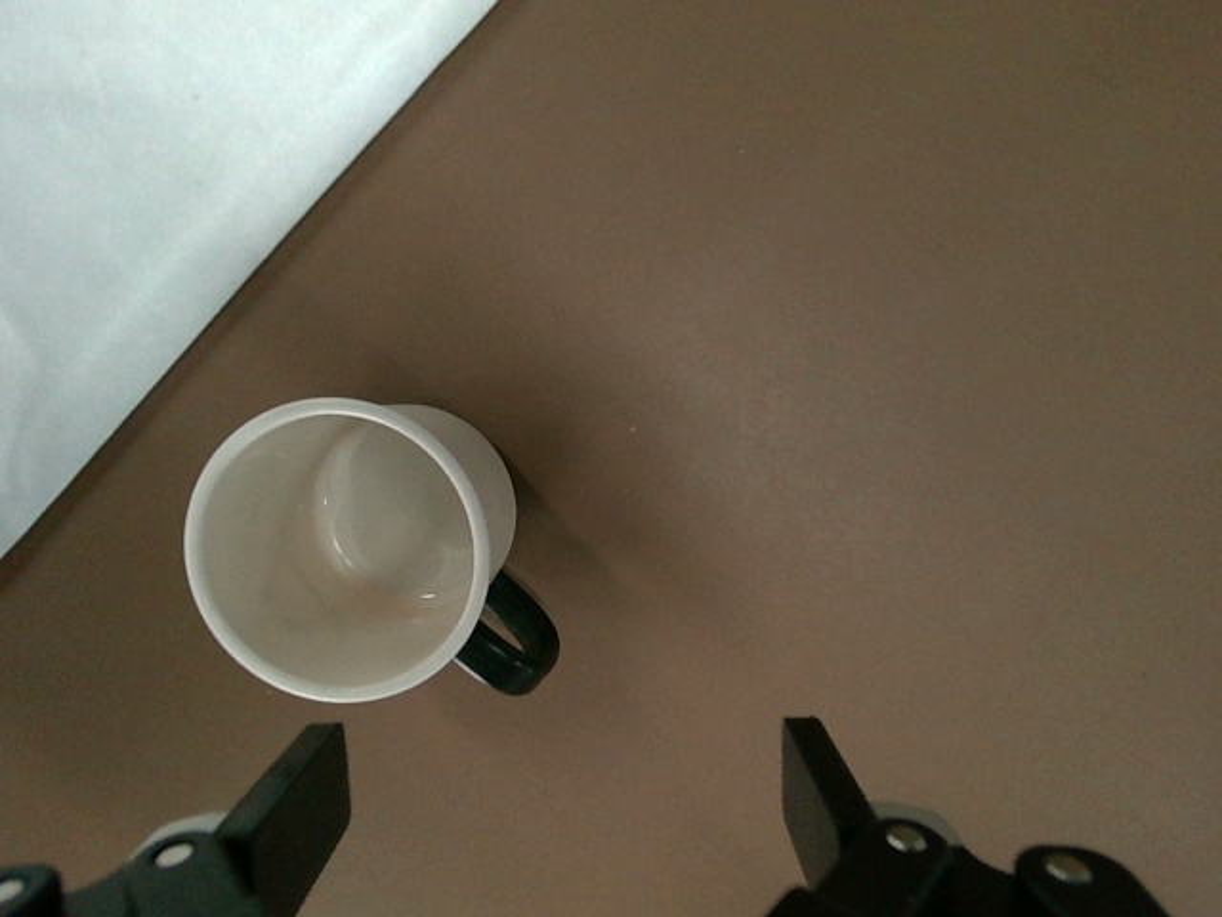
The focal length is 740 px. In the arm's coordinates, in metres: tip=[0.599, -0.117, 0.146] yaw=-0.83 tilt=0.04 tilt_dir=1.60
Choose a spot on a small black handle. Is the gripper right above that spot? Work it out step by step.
Small black handle: pixel (541, 644)
Spot straight below the gripper: (596, 570)
Gap right in the image: about -0.018 m
Gap up in the image: about -0.015 m
Image right, in the arm's axes = (cos(yaw), sin(yaw)) = (cos(-0.83), sin(-0.83)) = (0.675, -0.738)
Image up, in the arm's axes = (-sin(yaw), cos(yaw)) = (0.738, 0.675)
Move = gap right * image right + gap up * image up = -0.018 * (0.675, -0.738) + (-0.015) * (0.738, 0.675) = (-0.023, 0.003) m
Goal = tip + move = (0.599, -0.117) + (-0.023, 0.003) = (0.576, -0.114) m
Length of the move = sqrt((-0.023)^2 + 0.003^2) = 0.023 m
Lined up (within 0.02 m)? 0.023 >= 0.02, so no
